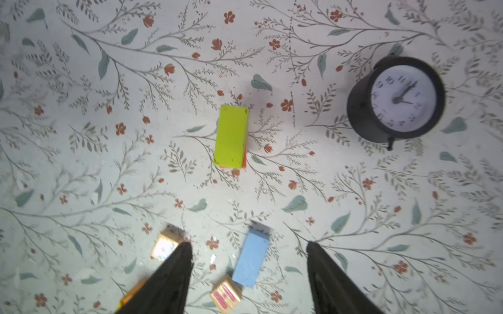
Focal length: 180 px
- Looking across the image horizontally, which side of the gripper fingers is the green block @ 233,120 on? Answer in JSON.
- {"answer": "left"}
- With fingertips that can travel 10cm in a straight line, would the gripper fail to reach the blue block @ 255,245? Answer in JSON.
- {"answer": true}
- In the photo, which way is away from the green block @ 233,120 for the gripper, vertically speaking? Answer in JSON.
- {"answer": "down"}
